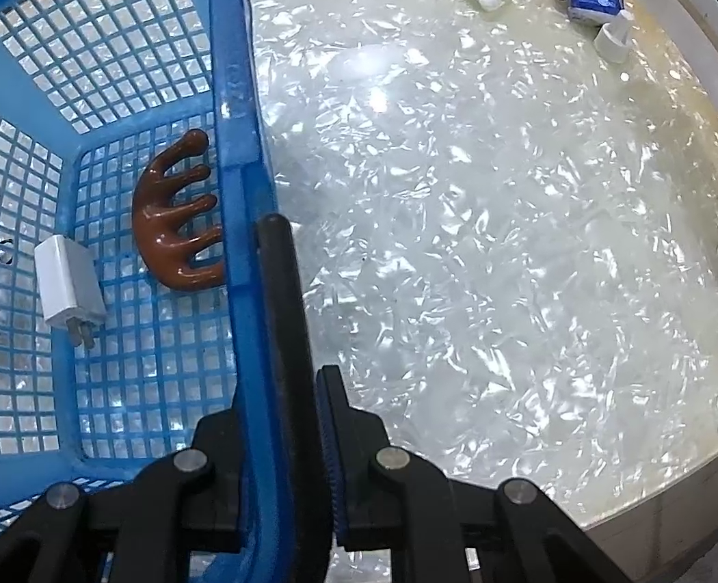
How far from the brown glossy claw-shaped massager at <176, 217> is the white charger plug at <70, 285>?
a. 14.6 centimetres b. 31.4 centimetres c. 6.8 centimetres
c.
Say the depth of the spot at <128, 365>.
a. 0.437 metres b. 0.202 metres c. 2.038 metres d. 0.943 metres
b.
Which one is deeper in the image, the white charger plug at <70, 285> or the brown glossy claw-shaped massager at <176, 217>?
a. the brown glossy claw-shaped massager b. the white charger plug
a.
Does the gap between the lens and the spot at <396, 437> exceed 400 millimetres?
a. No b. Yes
a.
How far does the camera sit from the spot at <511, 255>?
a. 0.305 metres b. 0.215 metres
b.
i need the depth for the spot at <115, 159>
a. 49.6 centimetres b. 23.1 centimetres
b.
